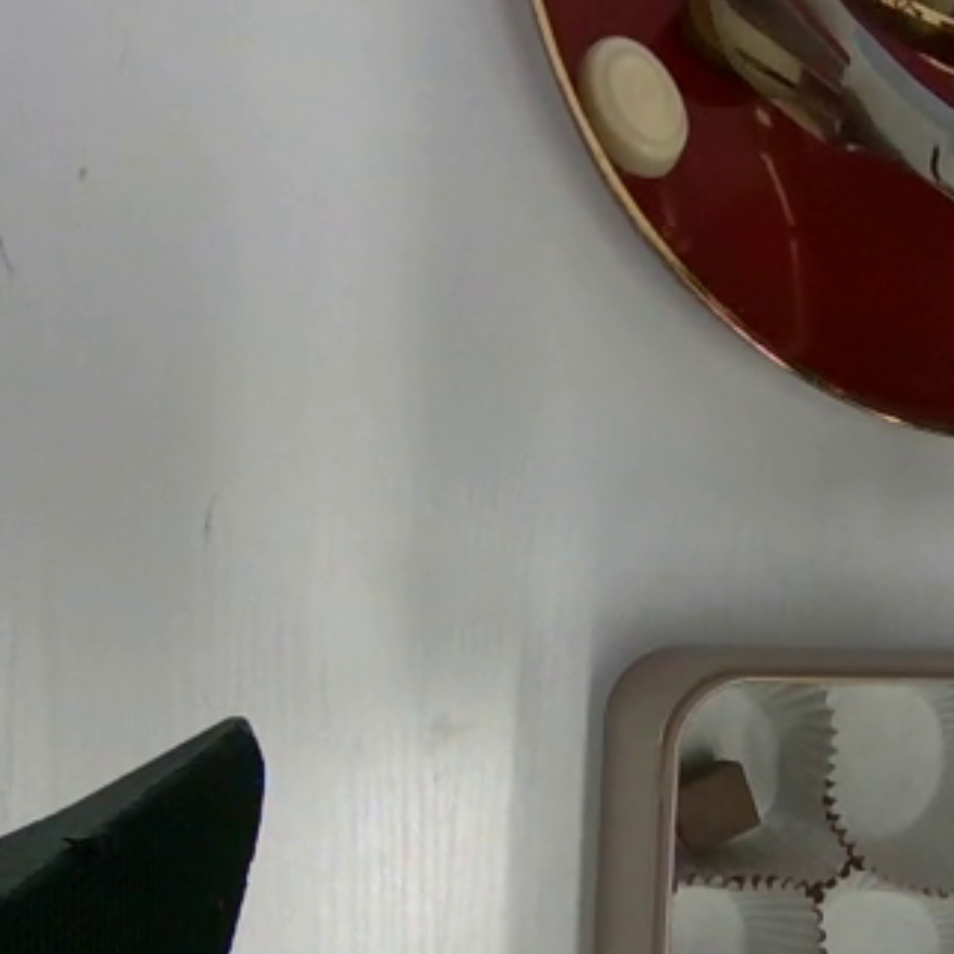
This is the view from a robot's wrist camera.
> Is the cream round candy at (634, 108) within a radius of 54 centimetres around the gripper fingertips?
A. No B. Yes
B.
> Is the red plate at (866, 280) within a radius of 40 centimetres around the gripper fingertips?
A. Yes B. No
A.
